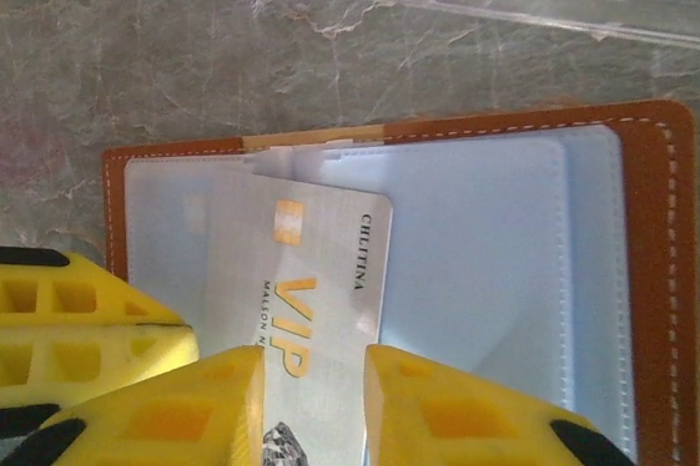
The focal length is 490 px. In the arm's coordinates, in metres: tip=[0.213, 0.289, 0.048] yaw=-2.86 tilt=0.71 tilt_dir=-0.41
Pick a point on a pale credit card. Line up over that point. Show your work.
Pale credit card: pixel (297, 261)
Spot straight below the gripper: (375, 332)
Error right in the image ≈ -0.022 m
Error up in the image ≈ 0.015 m
Image right, in the arm's axes = (cos(yaw), sin(yaw)) = (cos(-2.86), sin(-2.86)) = (-0.961, -0.278)
Image up, in the arm's axes = (-sin(yaw), cos(yaw)) = (0.278, -0.961)
Move = error right · image right + error up · image up = -0.022 · (-0.961, -0.278) + 0.015 · (0.278, -0.961) = (0.025, -0.008) m
Goal = tip + move = (0.213, 0.289) + (0.025, -0.008) = (0.238, 0.281) m
Length of the move = √(0.025² + (-0.008)²) = 0.026 m
Lined up already (within 0.02 m)? 0.026 ≥ 0.02, so no
